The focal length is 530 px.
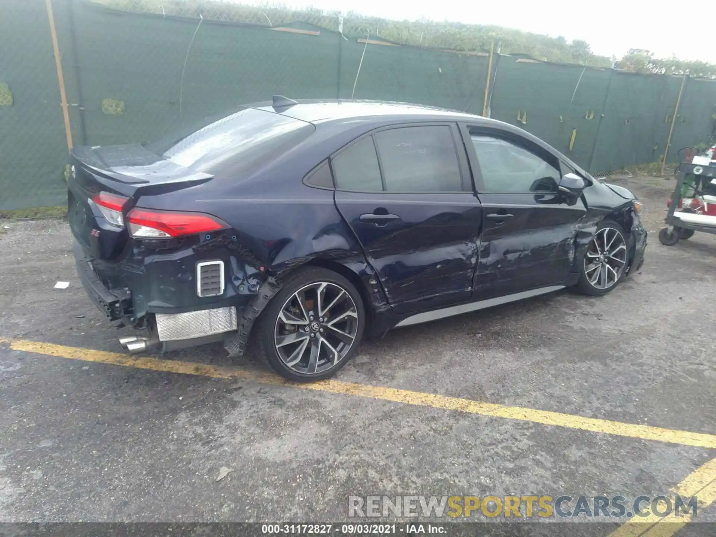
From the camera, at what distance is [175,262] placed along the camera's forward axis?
275 centimetres

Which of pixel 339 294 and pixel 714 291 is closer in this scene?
pixel 339 294

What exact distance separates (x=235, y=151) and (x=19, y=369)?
1947mm

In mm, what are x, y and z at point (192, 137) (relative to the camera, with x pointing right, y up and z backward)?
(-1192, 946, -3797)

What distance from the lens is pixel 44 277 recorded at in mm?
4785

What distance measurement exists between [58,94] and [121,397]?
486cm

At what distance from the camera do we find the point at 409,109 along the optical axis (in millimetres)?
3861

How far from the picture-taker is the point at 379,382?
11.3ft

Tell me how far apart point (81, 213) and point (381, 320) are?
2.00 meters

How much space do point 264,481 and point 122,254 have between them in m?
1.41

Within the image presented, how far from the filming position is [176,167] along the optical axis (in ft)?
10.5

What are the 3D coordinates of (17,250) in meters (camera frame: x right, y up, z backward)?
(-3.49, 0.18, -5.41)

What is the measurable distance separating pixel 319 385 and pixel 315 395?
118mm

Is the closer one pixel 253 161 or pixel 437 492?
pixel 437 492

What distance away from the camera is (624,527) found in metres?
2.40

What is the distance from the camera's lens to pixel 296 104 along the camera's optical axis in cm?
390

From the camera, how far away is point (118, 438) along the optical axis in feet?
9.11

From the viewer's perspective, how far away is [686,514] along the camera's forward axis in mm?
2482

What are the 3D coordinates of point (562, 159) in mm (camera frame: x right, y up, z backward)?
(1703, 908, -4395)

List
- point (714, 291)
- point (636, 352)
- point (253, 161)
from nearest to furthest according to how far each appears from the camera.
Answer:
point (253, 161) → point (636, 352) → point (714, 291)

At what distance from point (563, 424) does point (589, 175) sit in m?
2.57

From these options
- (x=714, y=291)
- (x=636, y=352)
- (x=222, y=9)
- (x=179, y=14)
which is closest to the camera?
(x=636, y=352)

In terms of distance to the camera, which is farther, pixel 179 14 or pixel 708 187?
pixel 179 14
